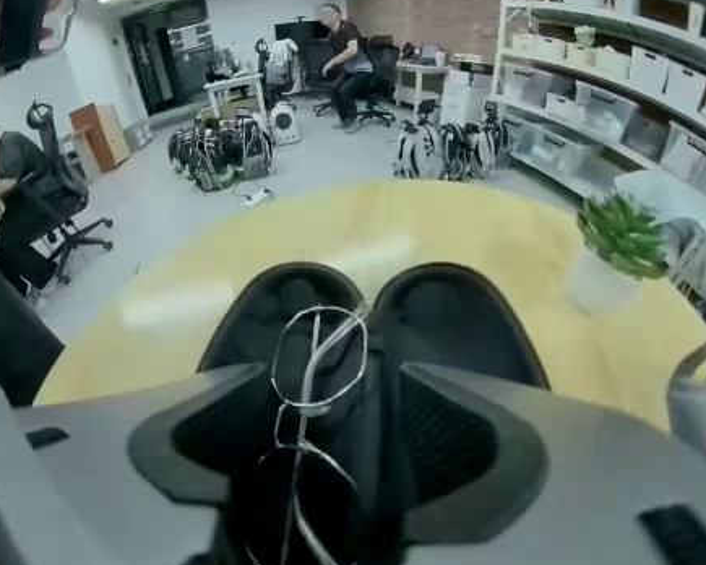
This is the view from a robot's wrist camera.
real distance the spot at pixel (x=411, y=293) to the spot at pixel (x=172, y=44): 6.57 m.
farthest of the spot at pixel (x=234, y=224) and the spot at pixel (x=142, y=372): The spot at pixel (x=234, y=224).
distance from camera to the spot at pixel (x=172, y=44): 2.76 m.
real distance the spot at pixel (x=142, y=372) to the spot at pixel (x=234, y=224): 0.16 m.
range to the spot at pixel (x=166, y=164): 2.14 m.
